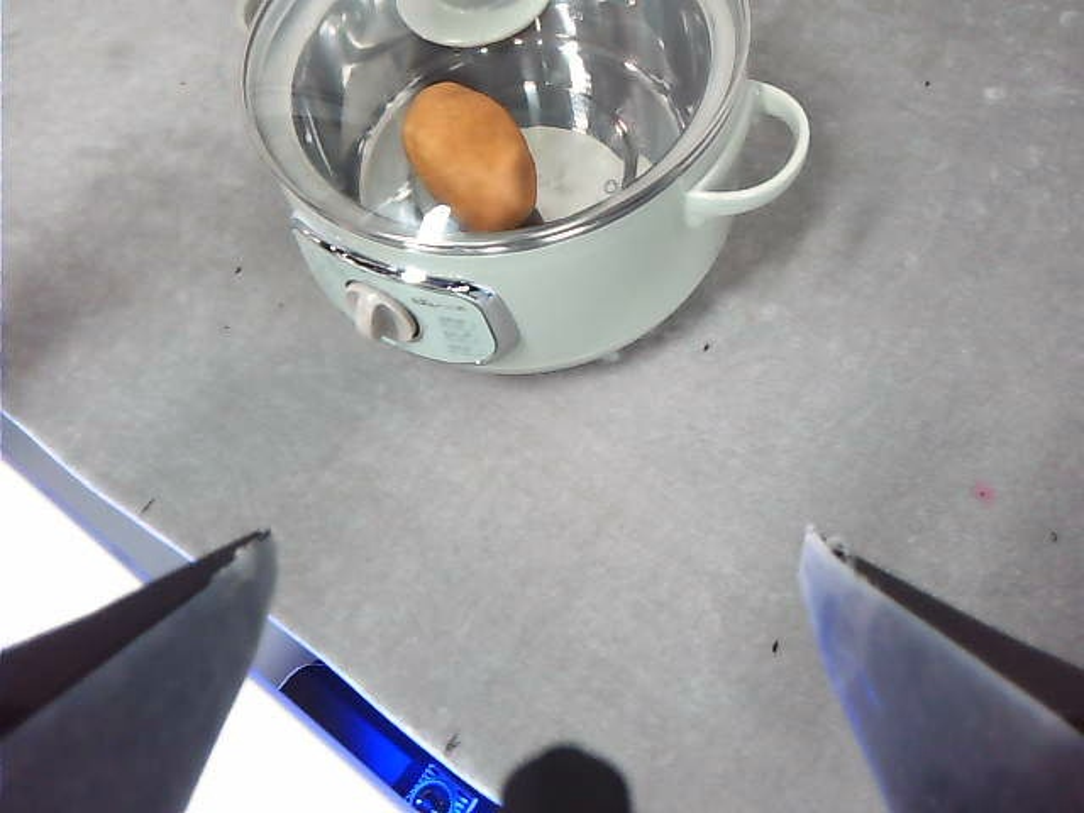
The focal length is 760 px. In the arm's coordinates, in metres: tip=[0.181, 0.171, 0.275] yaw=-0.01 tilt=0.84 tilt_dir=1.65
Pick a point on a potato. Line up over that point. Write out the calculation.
Potato: pixel (464, 144)
Going straight down, the gripper lands at: (600, 701)
Offset right in the image ≈ -0.057 m
Offset up in the image ≈ 0.242 m
Image right, in the arm's axes = (cos(yaw), sin(yaw)) = (cos(-0.01), sin(-0.01)) = (1.000, -0.010)
Image up, in the arm's axes = (-sin(yaw), cos(yaw)) = (0.010, 1.000)
Move = offset right · image right + offset up · image up = -0.057 · (1.000, -0.010) + 0.242 · (0.010, 1.000) = (-0.055, 0.243) m
Goal = tip + move = (0.181, 0.171) + (-0.055, 0.243) = (0.126, 0.414) m
Distance to move = √((-0.055)² + 0.243²) = 0.249 m
Lined up to begin with (within 0.02 m)? 0.249 ≥ 0.02, so no
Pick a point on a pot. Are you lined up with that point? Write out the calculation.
Pot: pixel (630, 97)
Going straight down, the gripper lands at: (600, 701)
Offset right in the image ≈ 0.026 m
Offset up in the image ≈ 0.330 m
Image right, in the arm's axes = (cos(yaw), sin(yaw)) = (cos(-0.01), sin(-0.01)) = (1.000, -0.010)
Image up, in the arm's axes = (-sin(yaw), cos(yaw)) = (0.010, 1.000)
Move = offset right · image right + offset up · image up = 0.026 · (1.000, -0.010) + 0.330 · (0.010, 1.000) = (0.029, 0.330) m
Goal = tip + move = (0.181, 0.171) + (0.029, 0.330) = (0.210, 0.501) m
Distance to move = √(0.029² + 0.330²) = 0.331 m
Lined up (within 0.02 m)? 0.331 ≥ 0.02, so no
